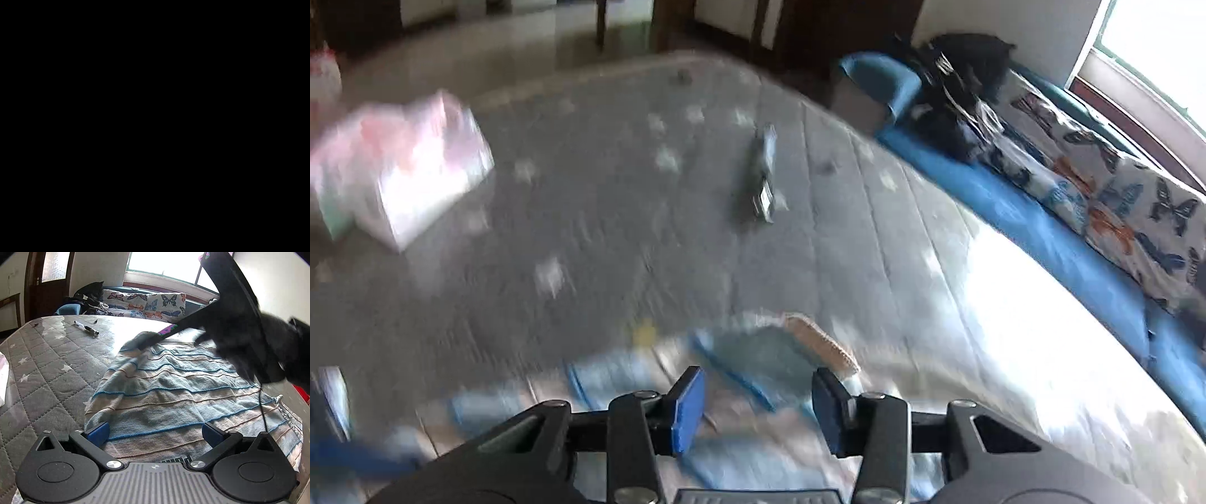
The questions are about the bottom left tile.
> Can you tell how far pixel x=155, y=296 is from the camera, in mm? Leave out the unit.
1607
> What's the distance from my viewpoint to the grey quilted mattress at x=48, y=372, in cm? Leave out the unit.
20.0
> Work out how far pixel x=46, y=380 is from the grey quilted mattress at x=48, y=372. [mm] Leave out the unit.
23
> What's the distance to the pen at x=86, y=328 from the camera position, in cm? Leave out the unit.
34.7
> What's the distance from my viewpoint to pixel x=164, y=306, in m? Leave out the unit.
1.694
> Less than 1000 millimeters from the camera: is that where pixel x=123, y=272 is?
no
